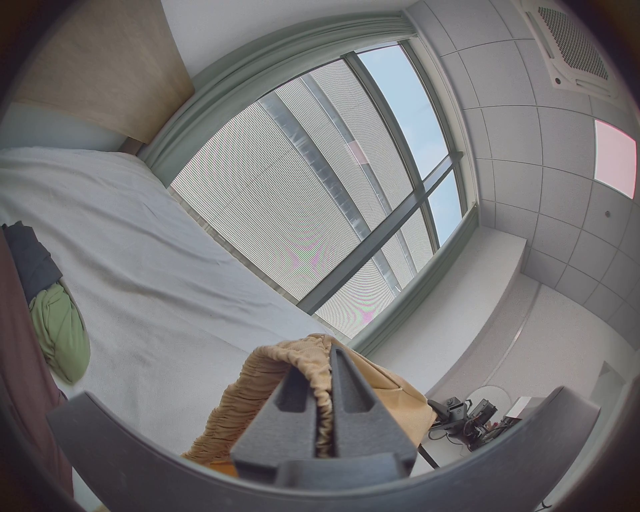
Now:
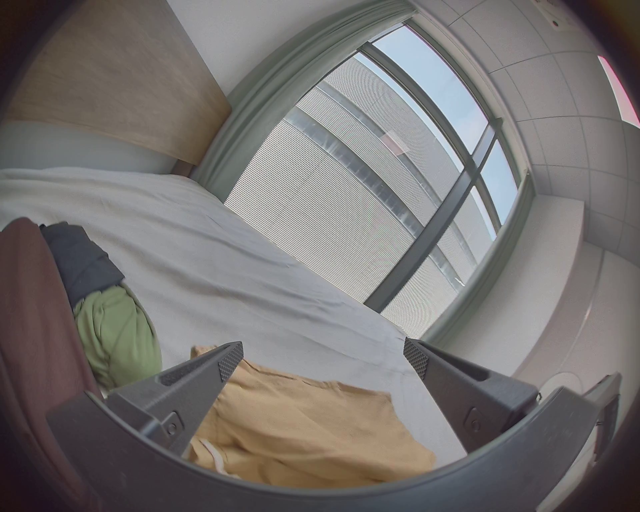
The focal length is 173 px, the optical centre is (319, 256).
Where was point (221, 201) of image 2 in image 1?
[165, 185]
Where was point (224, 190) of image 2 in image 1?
[171, 172]
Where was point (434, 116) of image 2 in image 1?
[396, 138]
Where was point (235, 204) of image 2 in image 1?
[182, 187]
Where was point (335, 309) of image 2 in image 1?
[259, 310]
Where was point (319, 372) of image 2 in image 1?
[224, 370]
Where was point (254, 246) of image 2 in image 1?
[186, 240]
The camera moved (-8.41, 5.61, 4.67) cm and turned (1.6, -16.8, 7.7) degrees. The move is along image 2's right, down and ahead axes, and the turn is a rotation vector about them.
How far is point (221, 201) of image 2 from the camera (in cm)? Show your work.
In image 1: (165, 185)
Lens distortion: too large to triangulate
Depth ≈ 91.8 cm
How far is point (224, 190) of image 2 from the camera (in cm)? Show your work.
In image 1: (171, 172)
Lens distortion: too large to triangulate
Depth ≈ 89.9 cm
